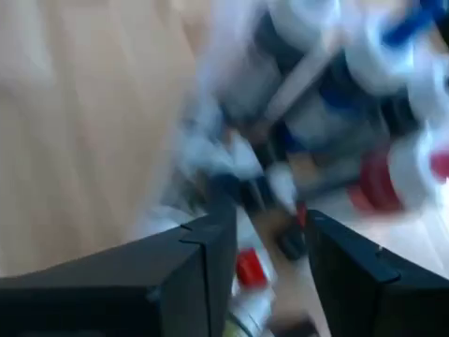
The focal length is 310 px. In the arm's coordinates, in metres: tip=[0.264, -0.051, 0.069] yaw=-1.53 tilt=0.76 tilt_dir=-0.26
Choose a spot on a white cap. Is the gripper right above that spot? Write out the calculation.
White cap: at (415, 170)
Going straight down, the gripper lands at: (226, 245)
Offset right in the picture ≈ 0.054 m
Offset up in the picture ≈ 0.021 m
Picture right, in the arm's axes = (cos(yaw), sin(yaw)) = (cos(-1.53), sin(-1.53)) = (0.041, -0.999)
Picture up, in the arm's axes = (-sin(yaw), cos(yaw)) = (0.999, 0.041)
Move = offset right × picture right + offset up × picture up = 0.054 × (0.041, -0.999) + 0.021 × (0.999, 0.041) = (0.023, -0.053) m
Goal = tip + move = (0.264, -0.051) + (0.023, -0.053) = (0.287, -0.104) m
Length of the move = √(0.023² + (-0.053)²) = 0.058 m
Lined up (within 0.02 m)? 0.058 ≥ 0.02, so no
